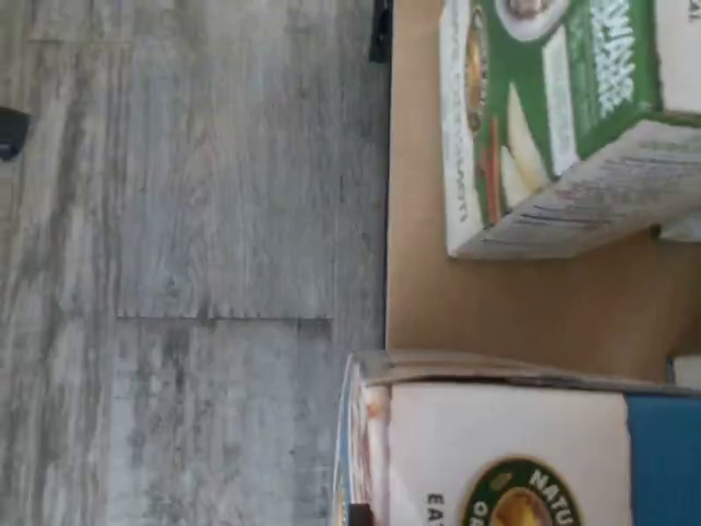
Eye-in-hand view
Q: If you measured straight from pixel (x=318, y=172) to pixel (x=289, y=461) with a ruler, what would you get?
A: 18.1 cm
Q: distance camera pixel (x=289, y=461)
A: 39.9 cm
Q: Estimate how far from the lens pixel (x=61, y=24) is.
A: 43.5 cm
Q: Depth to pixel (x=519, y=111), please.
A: 21.3 cm
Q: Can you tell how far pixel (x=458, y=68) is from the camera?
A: 29.2 cm
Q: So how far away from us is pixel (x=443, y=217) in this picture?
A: 34.3 cm
